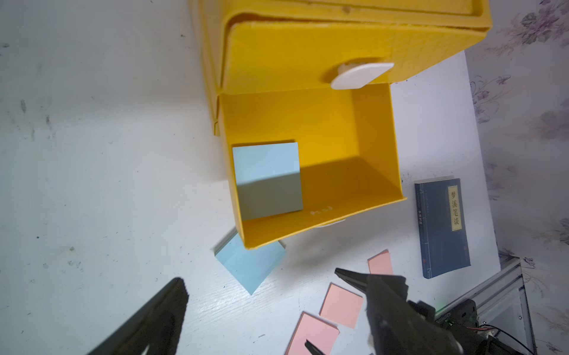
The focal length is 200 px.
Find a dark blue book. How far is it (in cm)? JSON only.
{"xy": [445, 255], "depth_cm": 42.9}
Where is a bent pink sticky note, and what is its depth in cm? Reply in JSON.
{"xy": [342, 302], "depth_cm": 35.0}
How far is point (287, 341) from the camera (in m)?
0.32
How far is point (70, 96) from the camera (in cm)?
23.8
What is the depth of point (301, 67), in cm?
13.0
